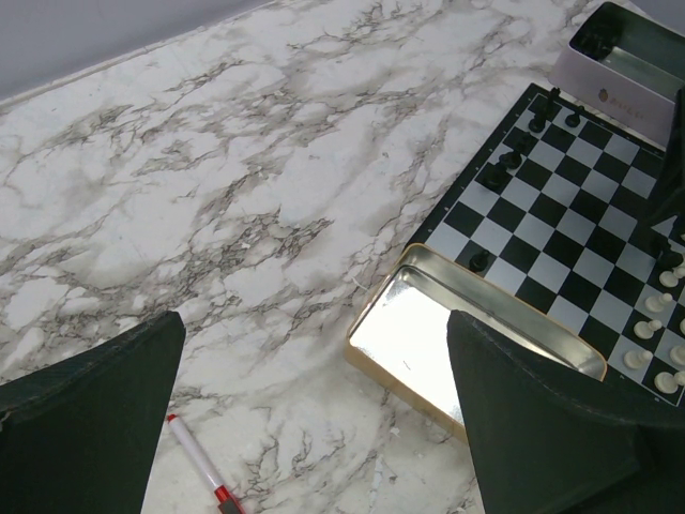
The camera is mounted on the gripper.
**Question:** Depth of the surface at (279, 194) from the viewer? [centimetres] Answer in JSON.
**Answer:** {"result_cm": 48.9}

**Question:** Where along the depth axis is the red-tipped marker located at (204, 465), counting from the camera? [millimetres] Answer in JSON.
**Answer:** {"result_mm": 367}

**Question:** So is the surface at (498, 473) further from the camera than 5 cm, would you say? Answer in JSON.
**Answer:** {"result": true}

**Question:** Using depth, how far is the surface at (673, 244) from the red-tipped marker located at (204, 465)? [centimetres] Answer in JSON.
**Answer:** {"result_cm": 48.8}

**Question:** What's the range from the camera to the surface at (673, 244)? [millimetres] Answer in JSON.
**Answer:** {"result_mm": 465}

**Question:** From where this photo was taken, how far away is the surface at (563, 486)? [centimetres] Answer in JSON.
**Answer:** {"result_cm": 7.6}

